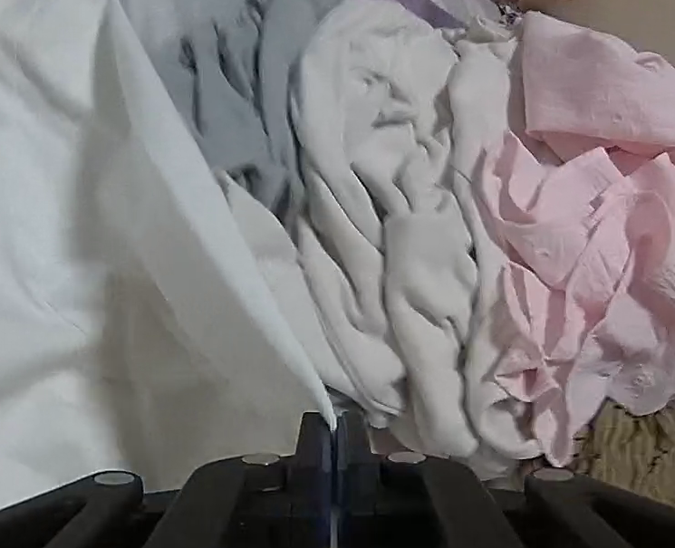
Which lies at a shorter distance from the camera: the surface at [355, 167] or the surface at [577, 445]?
The surface at [355, 167]
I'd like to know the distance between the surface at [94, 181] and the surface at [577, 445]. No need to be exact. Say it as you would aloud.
Thirty-five centimetres
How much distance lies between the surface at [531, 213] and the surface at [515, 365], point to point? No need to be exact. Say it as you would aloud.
Ten centimetres
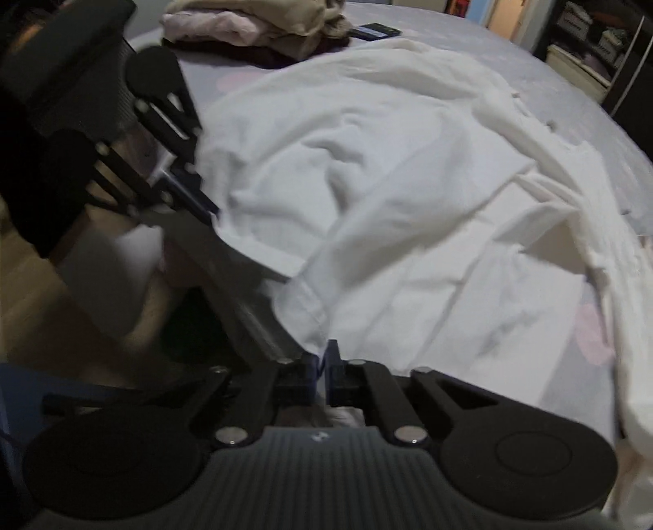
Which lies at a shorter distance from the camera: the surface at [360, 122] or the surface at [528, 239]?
The surface at [528, 239]
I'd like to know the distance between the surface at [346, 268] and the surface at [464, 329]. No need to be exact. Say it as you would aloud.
Nine centimetres
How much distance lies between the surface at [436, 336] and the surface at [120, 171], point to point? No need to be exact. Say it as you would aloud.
Twenty-four centimetres
